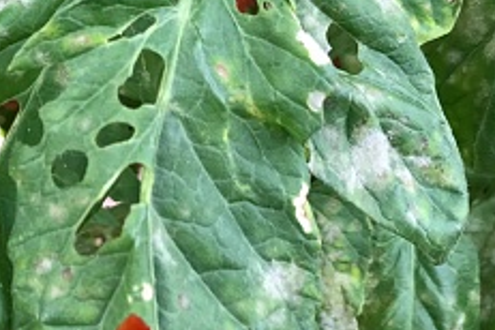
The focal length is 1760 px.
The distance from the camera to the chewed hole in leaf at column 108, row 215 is 40 cm.
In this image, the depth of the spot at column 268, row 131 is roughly 36 cm.
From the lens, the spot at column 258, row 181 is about 36 cm away.
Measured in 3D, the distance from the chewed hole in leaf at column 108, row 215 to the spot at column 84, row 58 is 5 cm.
